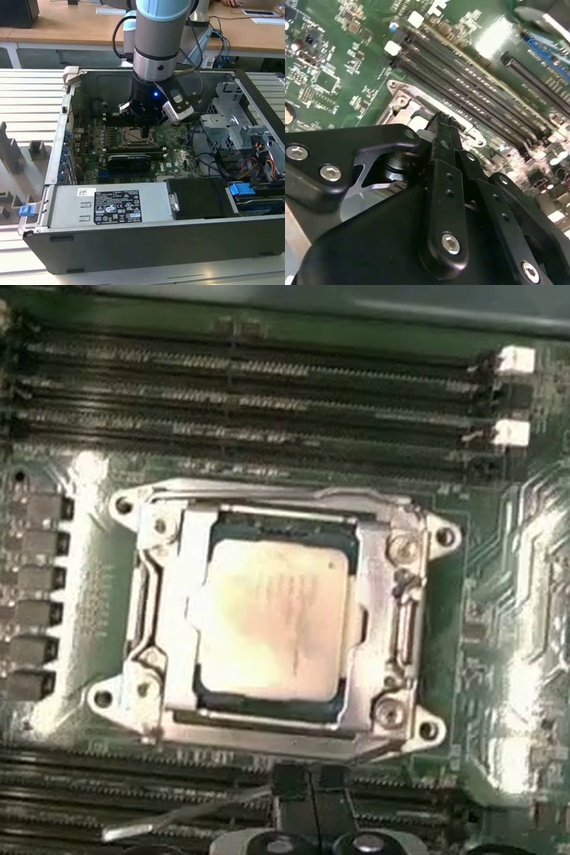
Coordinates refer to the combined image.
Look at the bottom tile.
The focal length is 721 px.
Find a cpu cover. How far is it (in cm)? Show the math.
Pixel: (404, 604)
Edge pixels: (254, 752), (276, 487)
Size in pixels = √((276 - 254)² + (752 - 487)²) = 266 px
Real size ≈ 7.6 cm
Depth = focal length · real size / size in pixels = 721 · 7.6 / 266 = 20.6 cm
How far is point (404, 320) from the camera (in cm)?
21.3
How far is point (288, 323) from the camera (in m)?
0.213
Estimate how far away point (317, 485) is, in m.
0.210
